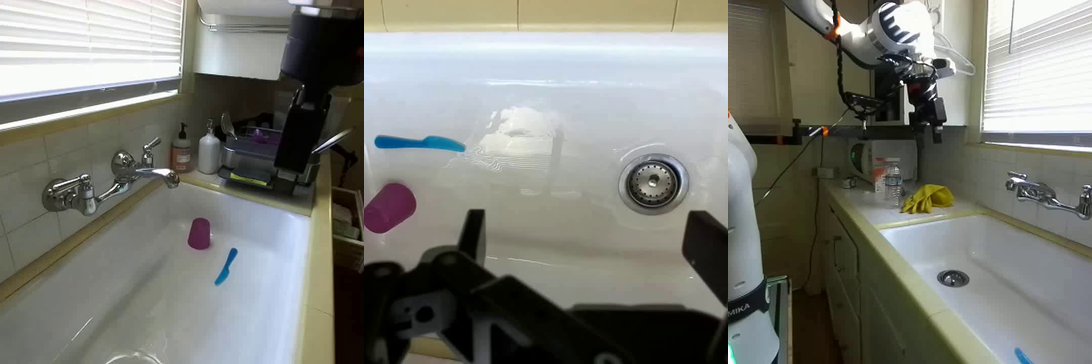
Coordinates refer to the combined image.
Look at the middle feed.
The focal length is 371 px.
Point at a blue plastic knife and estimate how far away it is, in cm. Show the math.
Location: (416, 143)
Edge pixels: (374, 140), (464, 145)
Apparent span = √((464 − 374)² + (145 − 140)²) = 90 px
Real span ≈ 17.0 cm
Depth = focal length × real span ÷ apparent span = 371 × 17.0 ÷ 90 = 70.1 cm
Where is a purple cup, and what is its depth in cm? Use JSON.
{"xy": [389, 208], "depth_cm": 65.0}
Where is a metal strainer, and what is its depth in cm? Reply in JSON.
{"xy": [653, 183], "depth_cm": 61.8}
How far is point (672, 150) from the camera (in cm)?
59.0
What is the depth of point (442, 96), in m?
0.619
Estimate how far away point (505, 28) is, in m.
0.397
